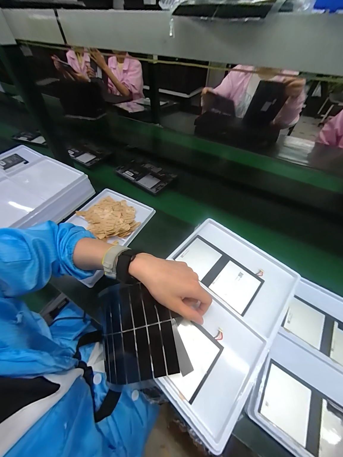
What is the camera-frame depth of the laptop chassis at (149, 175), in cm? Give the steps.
Edge pixels: (116, 170), (176, 177)
Physical size across the line of sight: about 27.7 cm
Size in pixels = sqrt((176 - 116)^2 + (177 - 170)^2) = 60 px
Focal length: about 170 px
Depth = focal length * physical size / size in pixels = 170 * 27.7 / 60 = 78.5 cm
